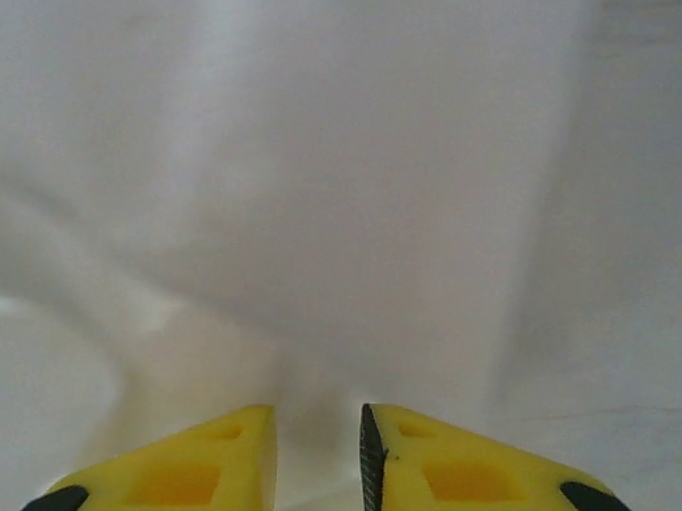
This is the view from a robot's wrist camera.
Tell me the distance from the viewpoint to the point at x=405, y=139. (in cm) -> ~9.7cm
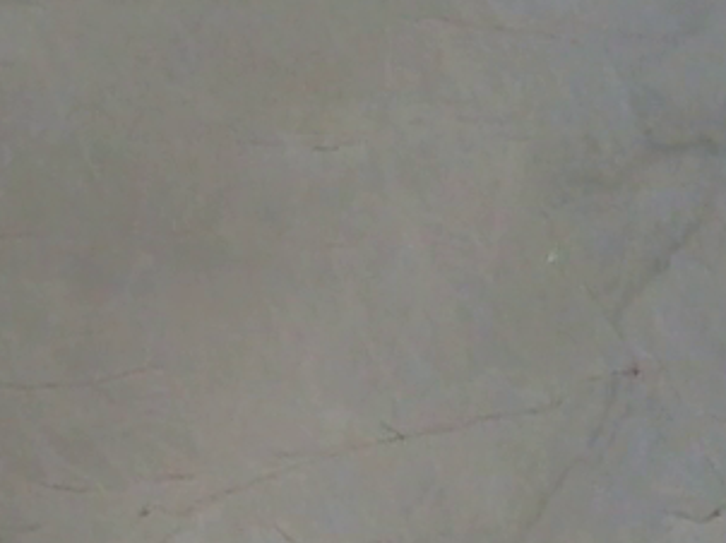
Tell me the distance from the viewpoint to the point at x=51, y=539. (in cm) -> ~19.0cm
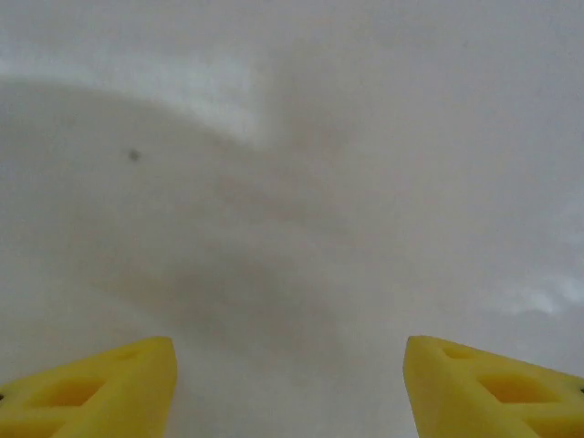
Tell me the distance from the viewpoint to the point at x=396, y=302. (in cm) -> ~13.6cm
